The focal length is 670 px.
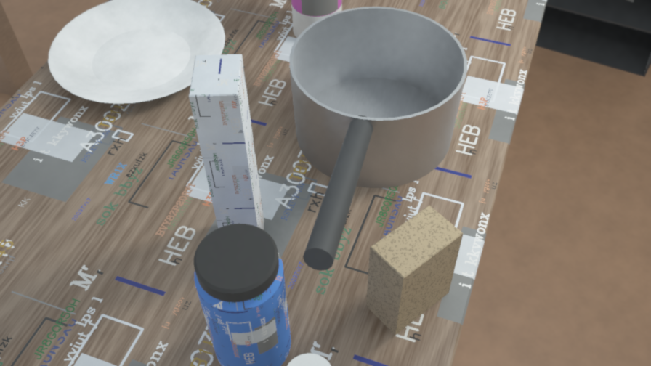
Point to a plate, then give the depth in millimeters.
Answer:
(134, 49), 797 millimeters

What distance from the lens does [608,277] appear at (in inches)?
59.07

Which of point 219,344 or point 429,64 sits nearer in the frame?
point 219,344

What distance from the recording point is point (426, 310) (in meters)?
0.567

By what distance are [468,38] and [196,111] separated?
0.454 metres

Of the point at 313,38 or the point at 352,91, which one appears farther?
the point at 352,91

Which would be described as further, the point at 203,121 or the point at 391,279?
the point at 391,279

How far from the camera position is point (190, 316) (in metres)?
0.568

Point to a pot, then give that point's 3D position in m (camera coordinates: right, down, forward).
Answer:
[372, 83], at (0.053, -0.112, 0.753)

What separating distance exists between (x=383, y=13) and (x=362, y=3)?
0.568ft

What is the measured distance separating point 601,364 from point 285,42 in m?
0.989

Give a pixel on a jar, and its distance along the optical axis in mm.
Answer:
[243,295], 436 mm

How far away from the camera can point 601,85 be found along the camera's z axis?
1.920m

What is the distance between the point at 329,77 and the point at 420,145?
0.167m

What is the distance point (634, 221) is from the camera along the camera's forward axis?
5.255 feet

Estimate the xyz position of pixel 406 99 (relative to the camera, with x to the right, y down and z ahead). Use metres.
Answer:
(0.089, -0.092, 0.735)

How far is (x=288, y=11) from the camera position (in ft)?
2.793

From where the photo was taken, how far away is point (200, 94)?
45.4 cm

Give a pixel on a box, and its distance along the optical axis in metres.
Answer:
[226,138], 0.485 metres

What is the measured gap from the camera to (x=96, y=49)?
79.8 centimetres

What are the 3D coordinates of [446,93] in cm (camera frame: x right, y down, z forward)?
(12.8, -9.5, 70.3)
